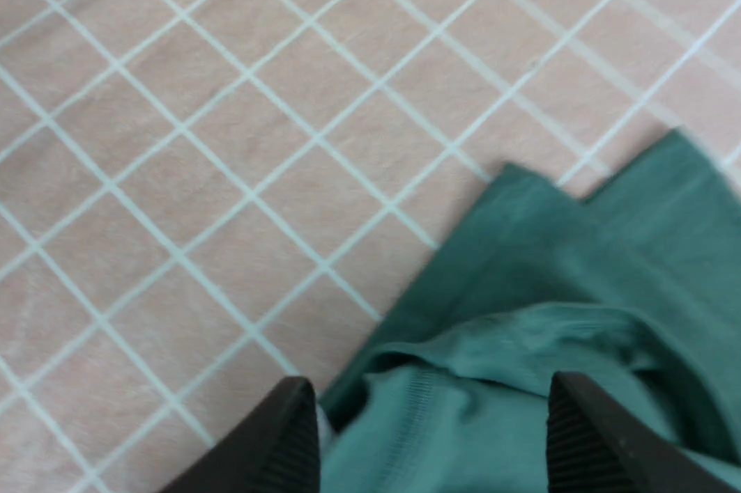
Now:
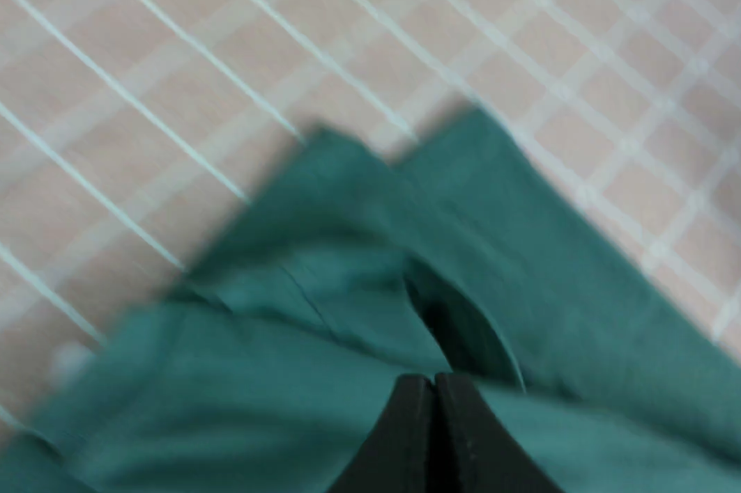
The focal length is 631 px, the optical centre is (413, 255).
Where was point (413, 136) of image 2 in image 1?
[601, 166]
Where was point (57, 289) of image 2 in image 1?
[266, 334]
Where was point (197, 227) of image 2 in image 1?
[386, 269]
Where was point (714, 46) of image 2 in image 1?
out of view
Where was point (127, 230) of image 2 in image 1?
[323, 273]
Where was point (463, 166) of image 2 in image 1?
[659, 198]
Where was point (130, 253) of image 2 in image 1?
[325, 296]
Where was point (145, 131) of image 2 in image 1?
[335, 174]
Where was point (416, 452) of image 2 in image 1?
on the gripper
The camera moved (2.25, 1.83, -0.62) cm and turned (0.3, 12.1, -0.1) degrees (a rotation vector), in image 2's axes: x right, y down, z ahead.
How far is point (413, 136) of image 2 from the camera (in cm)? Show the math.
Match in image 1: (601, 166)
Lens distortion: small
With the camera's turn undone = (601, 166) rotated by (-0.3, -12.1, 0.1) degrees = (463, 173)
Disparity in x = 463 - 413 = 50 px
Pixels from centre = 463 - 413 = 50 px
Depth = (focal length · move right - pixels from centre · move ahead) / disparity = (631 · 2.25 - 50 · (-0.62)) / 50 = (1419.75 - (-31)) / 50 = 1450.75 / 50 = 29.0 cm
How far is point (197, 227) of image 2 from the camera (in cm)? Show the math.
Match in image 1: (386, 269)
Lens distortion: small
With the camera's turn undone = (386, 269) rotated by (-0.3, -12.1, 0.1) degrees = (249, 273)
Disparity in x = 249 - 197 = 52 px
Pixels from centre = 249 - 413 = -164 px
Depth = (focal length · move right - pixels from centre · move ahead) / disparity = (631 · 2.25 - (-164) · (-0.62)) / 52 = (1419.75 - 101.68) / 52 = 1318.07 / 52 = 25.3 cm
